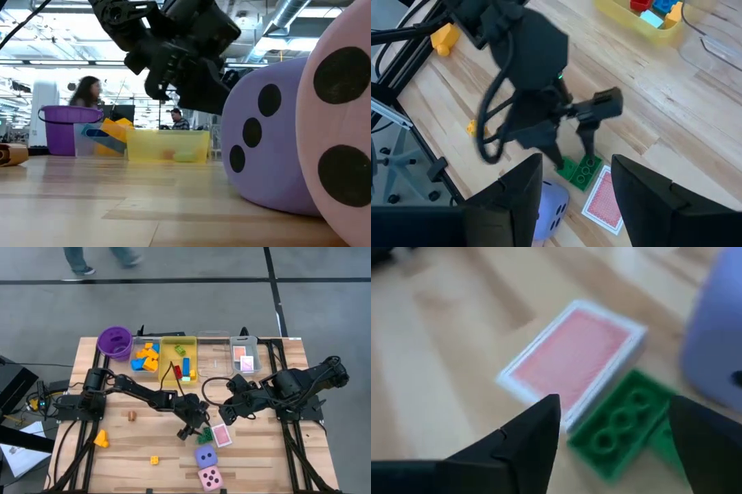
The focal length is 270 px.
What's the distance between the gripper's fingertips and the pink-backed card near column 576, row 359?
8.1 centimeters.
What's the distance between the gripper's fingertips and the green brick near column 622, row 426?
4.8 centimeters.
